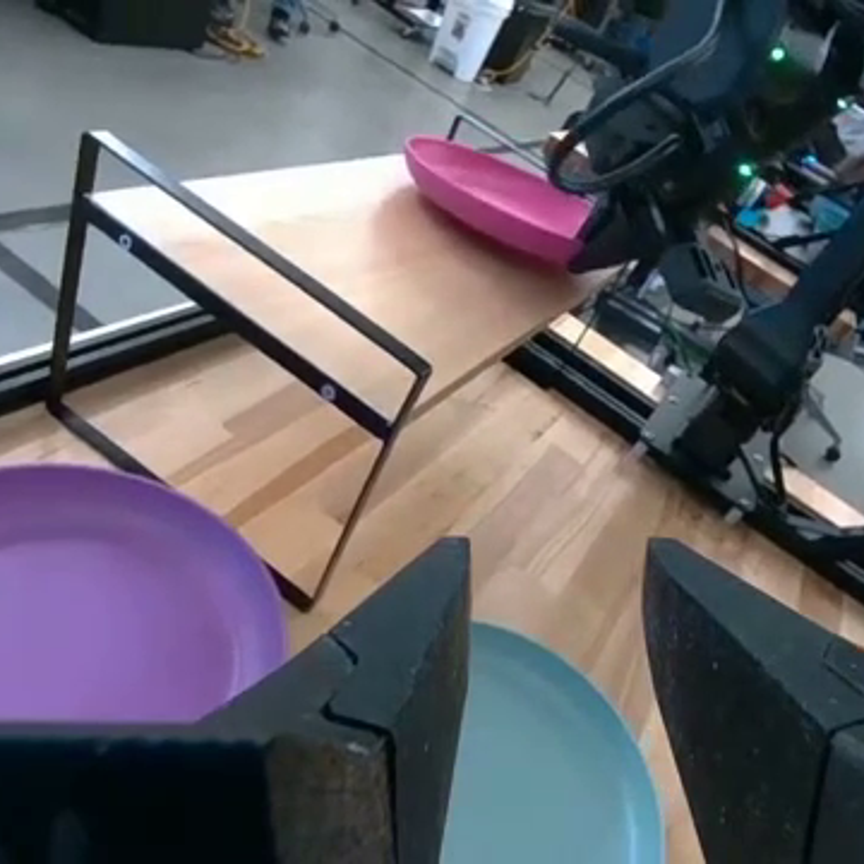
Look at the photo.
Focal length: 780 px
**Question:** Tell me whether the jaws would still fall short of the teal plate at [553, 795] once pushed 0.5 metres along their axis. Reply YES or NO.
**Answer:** NO.

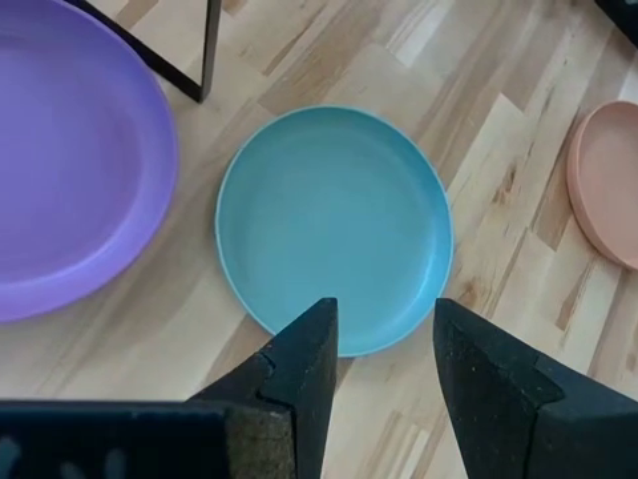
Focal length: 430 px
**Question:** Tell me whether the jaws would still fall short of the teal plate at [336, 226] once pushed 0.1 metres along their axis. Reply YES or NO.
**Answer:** YES.

